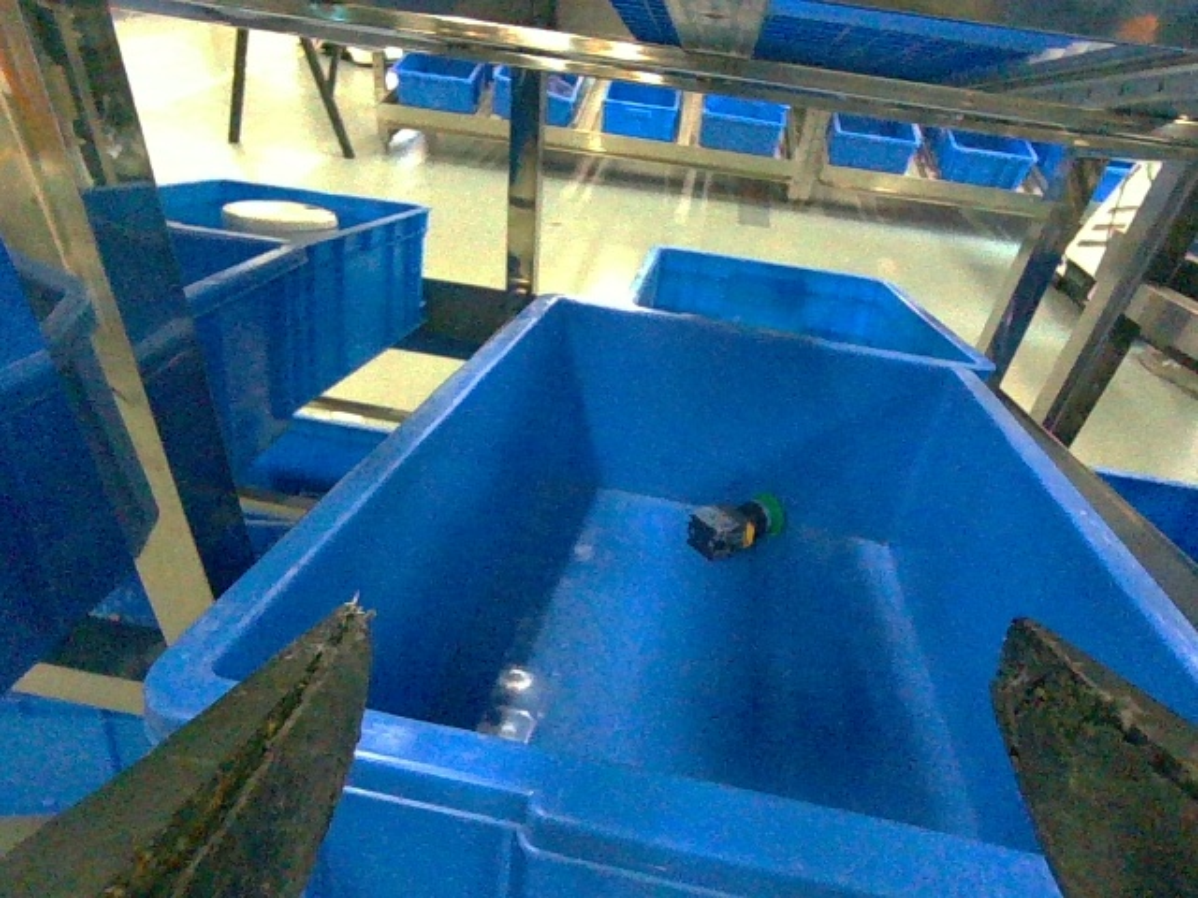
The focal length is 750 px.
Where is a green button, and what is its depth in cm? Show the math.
Location: (736, 526)
Opposite edges: (731, 504), (740, 552)
Size in pixels = √((740 - 731)² + (552 - 504)²) = 49 px
True size ≈ 4.0 cm
Distance from the camera = focal length · true size / size in pixels = 750 · 4.0 / 49 = 61.2 cm
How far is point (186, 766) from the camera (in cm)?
6.9
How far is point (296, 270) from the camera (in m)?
0.682
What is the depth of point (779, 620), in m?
0.550
